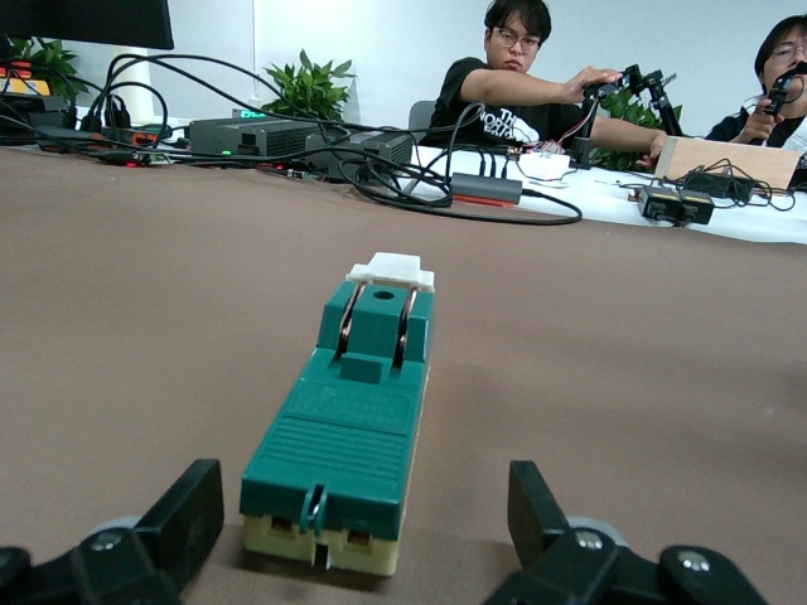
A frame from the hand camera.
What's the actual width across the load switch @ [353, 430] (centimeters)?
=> 4.5 centimetres
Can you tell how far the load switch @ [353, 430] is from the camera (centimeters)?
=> 15.1 centimetres
